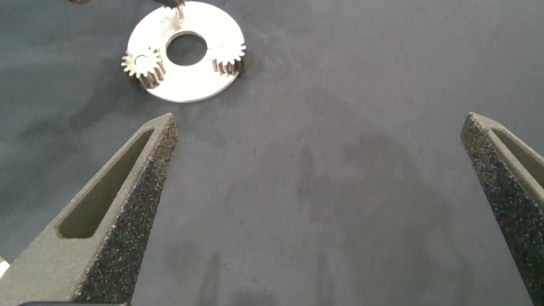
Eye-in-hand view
The width across the silvery toothed gear at (228, 55) works out to 0.035 metres.
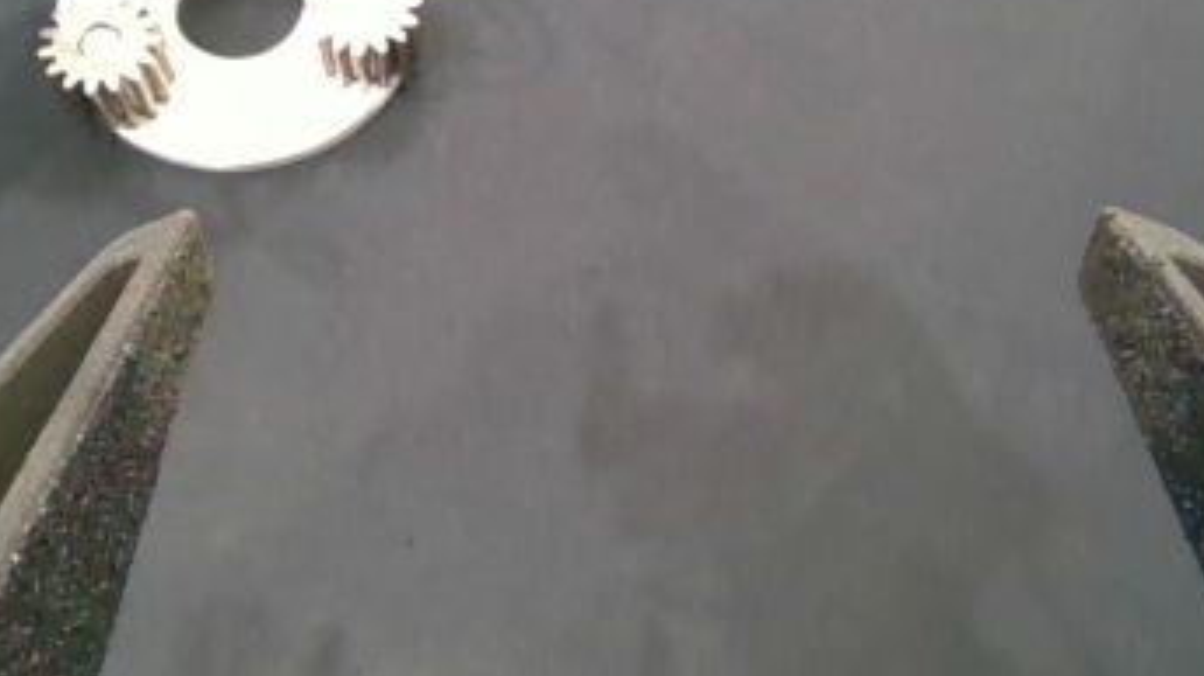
The width across the gear at (99, 54) works out to 0.041 metres.
